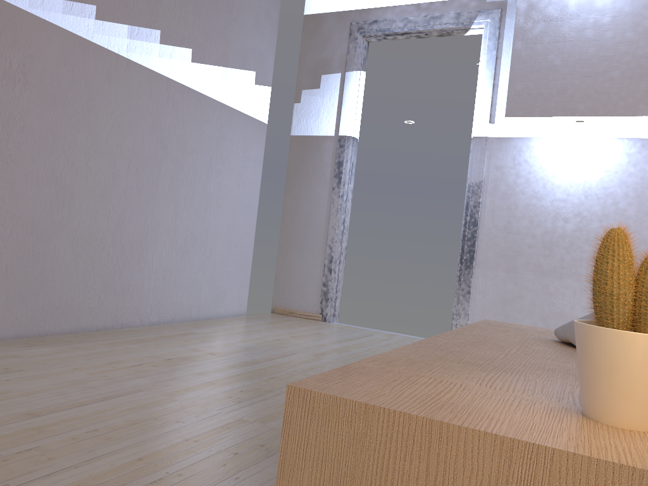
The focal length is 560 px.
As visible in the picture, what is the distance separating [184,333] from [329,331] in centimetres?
96

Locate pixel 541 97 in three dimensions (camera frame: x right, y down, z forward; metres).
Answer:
(1.22, -0.82, 3.15)

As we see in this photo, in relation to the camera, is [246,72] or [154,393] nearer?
[154,393]

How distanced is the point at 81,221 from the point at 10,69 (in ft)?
2.26

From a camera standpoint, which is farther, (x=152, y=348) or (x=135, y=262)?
(x=135, y=262)

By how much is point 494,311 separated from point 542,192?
765mm

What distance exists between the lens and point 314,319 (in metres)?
3.93

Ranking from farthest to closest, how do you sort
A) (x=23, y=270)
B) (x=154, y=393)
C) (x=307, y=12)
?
(x=307, y=12), (x=23, y=270), (x=154, y=393)

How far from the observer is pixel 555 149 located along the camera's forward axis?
3.31 metres

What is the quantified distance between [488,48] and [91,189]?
2495 mm

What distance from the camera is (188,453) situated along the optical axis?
1291 millimetres

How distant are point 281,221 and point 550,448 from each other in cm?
355

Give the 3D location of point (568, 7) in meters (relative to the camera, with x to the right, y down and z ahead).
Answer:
(1.36, -1.31, 3.12)

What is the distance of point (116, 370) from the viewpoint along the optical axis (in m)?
1.97

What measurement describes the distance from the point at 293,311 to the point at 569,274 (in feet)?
6.02

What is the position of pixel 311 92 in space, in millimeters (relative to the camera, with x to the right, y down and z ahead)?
(-94, -1095, 4073)

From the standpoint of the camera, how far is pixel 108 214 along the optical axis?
105 inches

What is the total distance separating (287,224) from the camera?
4.09 meters

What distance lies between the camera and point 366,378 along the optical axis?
2.89ft

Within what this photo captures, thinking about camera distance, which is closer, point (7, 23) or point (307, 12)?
point (7, 23)

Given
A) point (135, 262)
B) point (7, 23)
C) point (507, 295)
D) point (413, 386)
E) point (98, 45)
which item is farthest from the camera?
point (507, 295)

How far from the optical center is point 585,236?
10.5ft

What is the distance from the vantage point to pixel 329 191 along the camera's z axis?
3.96 meters
